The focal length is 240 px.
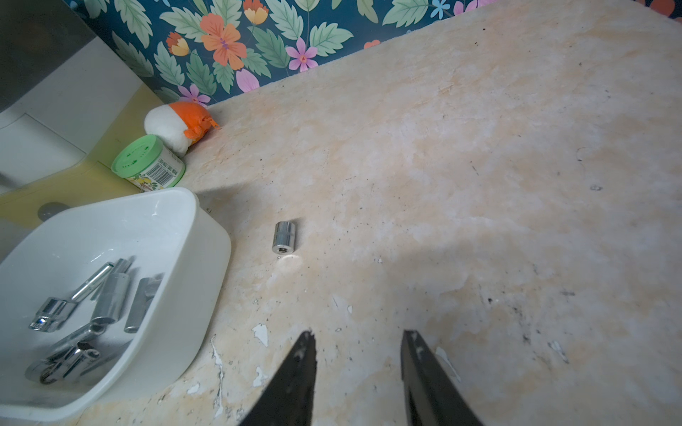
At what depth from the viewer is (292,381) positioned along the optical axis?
8.0 cm

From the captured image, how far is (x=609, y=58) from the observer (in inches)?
10.00

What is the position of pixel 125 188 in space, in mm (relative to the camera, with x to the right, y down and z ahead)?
(-334, -27, 354)

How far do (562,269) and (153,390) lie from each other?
0.31 meters

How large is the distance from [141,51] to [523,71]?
24.05 inches

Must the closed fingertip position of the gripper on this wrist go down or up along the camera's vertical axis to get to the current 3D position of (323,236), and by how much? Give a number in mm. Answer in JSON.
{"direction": "up", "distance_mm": 25}

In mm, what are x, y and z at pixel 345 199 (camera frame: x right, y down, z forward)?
(-5, -9, 250)

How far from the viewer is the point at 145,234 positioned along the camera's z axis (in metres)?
0.30

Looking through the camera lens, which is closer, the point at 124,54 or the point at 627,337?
the point at 627,337

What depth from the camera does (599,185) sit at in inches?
7.38

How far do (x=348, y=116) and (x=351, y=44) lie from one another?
18.8 centimetres

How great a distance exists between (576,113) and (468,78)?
0.390 ft

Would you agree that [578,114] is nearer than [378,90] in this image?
Yes

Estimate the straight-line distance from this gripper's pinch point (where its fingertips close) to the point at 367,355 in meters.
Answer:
0.09

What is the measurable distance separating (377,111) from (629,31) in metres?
0.29

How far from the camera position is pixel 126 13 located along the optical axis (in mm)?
391

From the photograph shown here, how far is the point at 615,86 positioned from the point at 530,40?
0.394 feet

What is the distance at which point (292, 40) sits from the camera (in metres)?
0.42

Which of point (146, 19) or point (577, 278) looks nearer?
point (577, 278)

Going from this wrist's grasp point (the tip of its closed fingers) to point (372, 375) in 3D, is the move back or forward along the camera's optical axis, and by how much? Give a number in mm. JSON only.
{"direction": "forward", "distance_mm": 67}

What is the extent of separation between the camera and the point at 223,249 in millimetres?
236

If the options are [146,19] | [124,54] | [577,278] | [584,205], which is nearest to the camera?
[577,278]

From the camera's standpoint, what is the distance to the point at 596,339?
14.1cm

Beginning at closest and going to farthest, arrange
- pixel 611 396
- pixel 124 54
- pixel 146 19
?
1. pixel 611 396
2. pixel 146 19
3. pixel 124 54

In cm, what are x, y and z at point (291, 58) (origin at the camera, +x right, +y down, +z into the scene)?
(-10.9, -25.8, 44.1)

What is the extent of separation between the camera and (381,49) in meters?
0.41

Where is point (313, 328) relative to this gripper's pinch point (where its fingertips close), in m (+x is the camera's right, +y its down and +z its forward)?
(-0.030, 0.039, 0.095)
